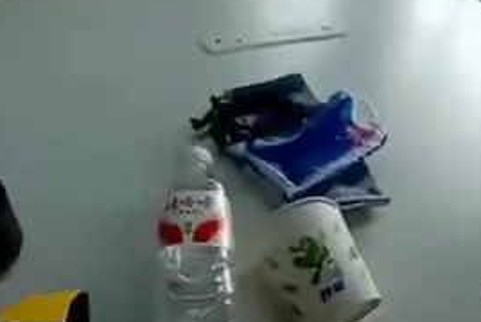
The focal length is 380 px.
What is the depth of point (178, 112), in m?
0.428
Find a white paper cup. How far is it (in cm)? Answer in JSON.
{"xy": [316, 270], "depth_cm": 22.0}
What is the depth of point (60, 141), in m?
0.355
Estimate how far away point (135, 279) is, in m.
0.248
